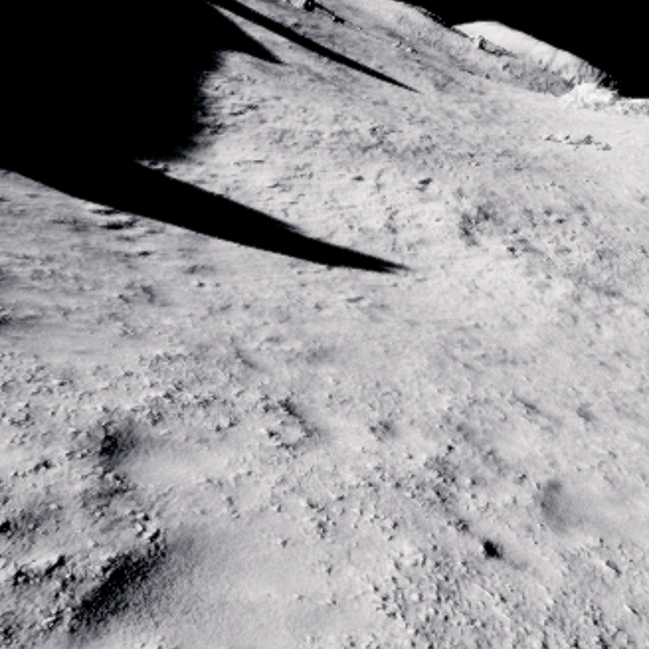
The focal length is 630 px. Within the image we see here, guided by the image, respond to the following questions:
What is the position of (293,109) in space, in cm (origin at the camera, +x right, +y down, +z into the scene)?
(-132, -1054, 3523)

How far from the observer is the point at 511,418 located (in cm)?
833

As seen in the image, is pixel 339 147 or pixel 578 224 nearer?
pixel 578 224

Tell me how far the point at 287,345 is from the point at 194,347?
1637 mm

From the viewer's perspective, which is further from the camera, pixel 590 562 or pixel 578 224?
pixel 578 224

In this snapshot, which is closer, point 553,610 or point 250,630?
point 250,630

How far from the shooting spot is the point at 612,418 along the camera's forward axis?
9.44 meters

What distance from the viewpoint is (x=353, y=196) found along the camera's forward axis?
2459 cm

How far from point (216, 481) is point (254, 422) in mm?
1444

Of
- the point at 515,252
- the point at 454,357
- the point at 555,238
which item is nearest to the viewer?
the point at 454,357

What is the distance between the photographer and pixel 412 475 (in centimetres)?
587

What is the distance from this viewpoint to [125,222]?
14.7 m

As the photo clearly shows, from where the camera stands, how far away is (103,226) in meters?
13.9

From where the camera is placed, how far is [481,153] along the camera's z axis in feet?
126

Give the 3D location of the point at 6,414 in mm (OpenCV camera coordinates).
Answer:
(-2347, 709, 4938)

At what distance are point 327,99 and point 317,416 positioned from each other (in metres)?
36.1

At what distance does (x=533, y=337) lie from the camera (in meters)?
13.7

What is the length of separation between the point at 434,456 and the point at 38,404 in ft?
12.2

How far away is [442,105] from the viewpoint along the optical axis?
5827 cm

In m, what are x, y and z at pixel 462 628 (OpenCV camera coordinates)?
(0.86, 1.89, 3.61)

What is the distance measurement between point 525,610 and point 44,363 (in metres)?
4.77

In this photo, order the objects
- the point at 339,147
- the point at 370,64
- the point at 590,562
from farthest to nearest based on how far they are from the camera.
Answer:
1. the point at 370,64
2. the point at 339,147
3. the point at 590,562

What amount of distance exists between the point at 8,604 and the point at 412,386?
644 centimetres
